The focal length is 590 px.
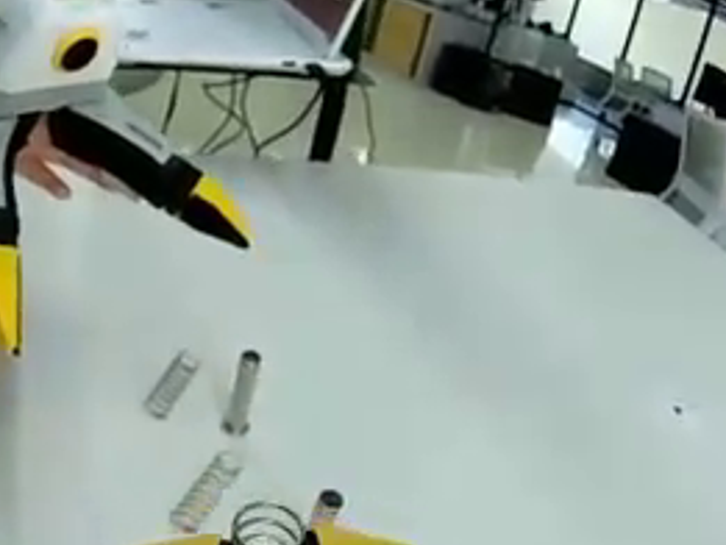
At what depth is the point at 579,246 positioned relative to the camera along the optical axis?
0.77 metres

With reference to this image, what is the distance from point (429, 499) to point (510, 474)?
2.70 inches

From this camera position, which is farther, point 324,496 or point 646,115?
point 646,115

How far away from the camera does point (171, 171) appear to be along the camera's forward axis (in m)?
0.32

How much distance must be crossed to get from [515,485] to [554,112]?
5394 mm

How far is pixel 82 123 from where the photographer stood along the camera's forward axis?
0.961 feet

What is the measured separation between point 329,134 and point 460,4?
472.7 cm

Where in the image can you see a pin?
[326,513]

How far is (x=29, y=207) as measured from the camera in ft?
1.59

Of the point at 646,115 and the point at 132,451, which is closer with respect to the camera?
the point at 132,451

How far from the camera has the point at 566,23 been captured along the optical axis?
5376 millimetres

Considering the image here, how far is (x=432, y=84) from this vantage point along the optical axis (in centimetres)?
496.1

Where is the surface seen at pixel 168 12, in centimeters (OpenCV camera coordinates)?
(-23.7, -33.7, 67.4)

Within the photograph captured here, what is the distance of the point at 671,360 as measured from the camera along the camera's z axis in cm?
57.4

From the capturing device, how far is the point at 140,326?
1.289 feet

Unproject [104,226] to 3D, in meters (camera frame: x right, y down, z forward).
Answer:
(-0.230, -0.042, 0.491)

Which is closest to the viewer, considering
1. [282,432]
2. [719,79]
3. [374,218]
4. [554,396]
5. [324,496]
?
[324,496]

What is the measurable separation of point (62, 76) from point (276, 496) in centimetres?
25.2
